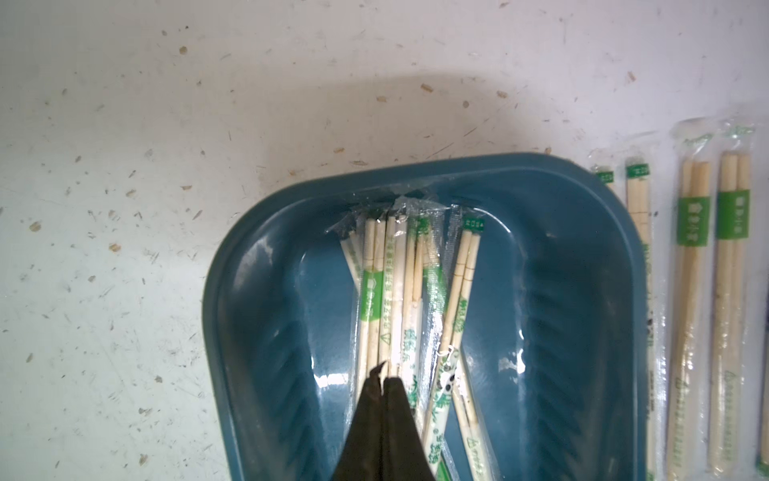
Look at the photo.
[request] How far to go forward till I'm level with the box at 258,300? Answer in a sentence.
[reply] The approach-axis offset between the TCP and the box at 258,300 is 3.3 cm.
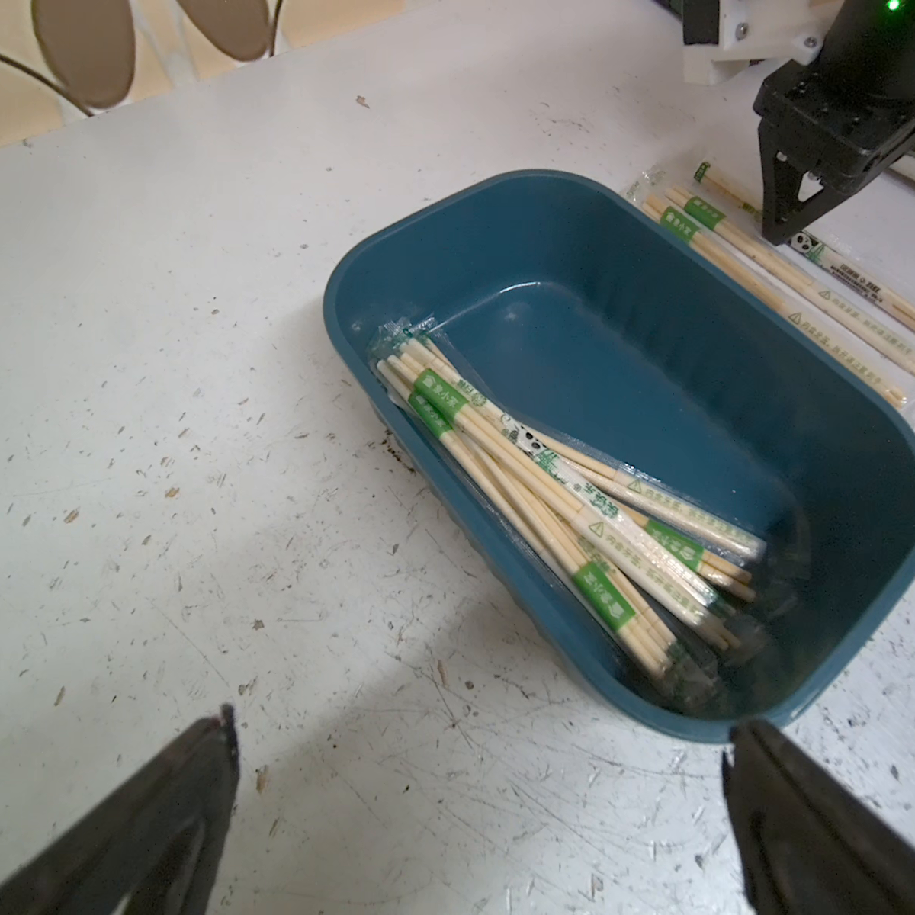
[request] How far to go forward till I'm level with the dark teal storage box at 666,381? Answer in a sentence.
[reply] The approach-axis offset between the TCP and the dark teal storage box at 666,381 is 21.2 cm.
